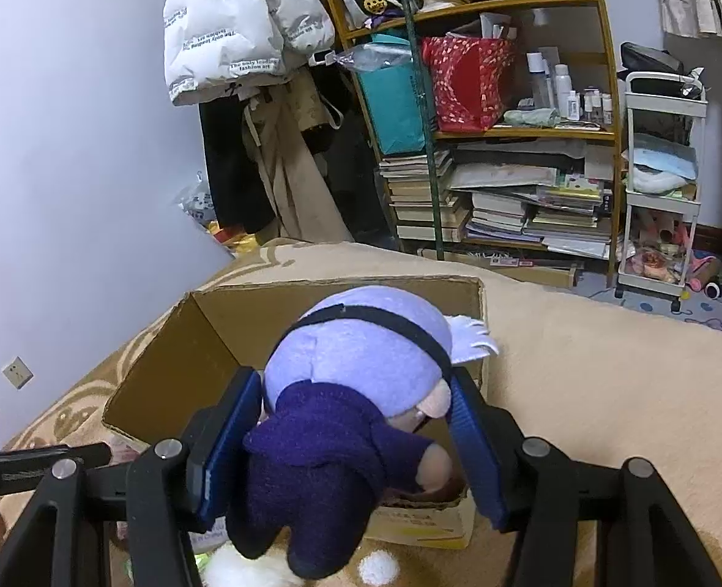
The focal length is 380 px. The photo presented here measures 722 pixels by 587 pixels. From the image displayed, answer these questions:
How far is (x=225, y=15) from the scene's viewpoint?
653mm

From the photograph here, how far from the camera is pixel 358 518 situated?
0.252 feet

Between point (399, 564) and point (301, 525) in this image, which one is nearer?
point (301, 525)

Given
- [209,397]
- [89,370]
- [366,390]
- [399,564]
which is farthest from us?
[89,370]

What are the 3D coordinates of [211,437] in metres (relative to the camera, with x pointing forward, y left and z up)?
(0.080, 0.035, -0.035)

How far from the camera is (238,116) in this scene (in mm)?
968

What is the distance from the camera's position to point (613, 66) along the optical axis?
0.549 metres

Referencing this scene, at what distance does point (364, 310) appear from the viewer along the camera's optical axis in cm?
11.2

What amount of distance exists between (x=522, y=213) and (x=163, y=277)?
3.882 feet

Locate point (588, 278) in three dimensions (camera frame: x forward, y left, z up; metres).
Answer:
(0.921, -0.639, 0.036)

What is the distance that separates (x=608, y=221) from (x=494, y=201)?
0.326m

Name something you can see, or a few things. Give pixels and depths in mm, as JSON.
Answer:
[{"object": "box", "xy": [293, 300], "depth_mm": 282}, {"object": "purple doll", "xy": [348, 422], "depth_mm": 88}, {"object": "blanket", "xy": [629, 422], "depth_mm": 223}]

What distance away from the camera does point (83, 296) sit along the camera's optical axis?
3.325 feet

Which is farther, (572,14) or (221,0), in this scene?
(572,14)

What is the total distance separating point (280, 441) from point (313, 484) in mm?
13

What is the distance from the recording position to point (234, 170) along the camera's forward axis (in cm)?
103.6

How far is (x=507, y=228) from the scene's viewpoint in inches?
38.66

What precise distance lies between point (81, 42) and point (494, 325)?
1.395 m
